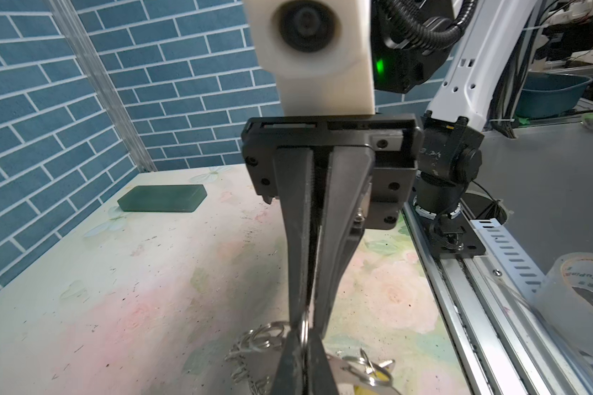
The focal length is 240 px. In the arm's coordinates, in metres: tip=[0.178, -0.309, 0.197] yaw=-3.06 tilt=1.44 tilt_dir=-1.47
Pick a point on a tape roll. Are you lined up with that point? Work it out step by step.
Tape roll: at (574, 314)
Going straight down, the gripper lands at: (298, 340)
Error right in the image ~ 0.250 m
Error up in the image ~ 0.085 m
Image right, in the arm's axes = (cos(yaw), sin(yaw)) = (cos(-3.06), sin(-3.06)) = (-0.997, -0.082)
Image up, in the arm's axes = (-sin(yaw), cos(yaw)) = (0.082, -0.997)
Move = error right * image right + error up * image up = 0.250 * (-0.997, -0.082) + 0.085 * (0.082, -0.997) = (-0.242, -0.105) m
Goal = tip + move = (0.178, -0.309) + (-0.242, -0.105) = (-0.064, -0.414) m
Distance to move = sqrt((-0.242)**2 + (-0.105)**2) = 0.264 m
Lined up (within 0.02 m)? 0.264 >= 0.02, so no
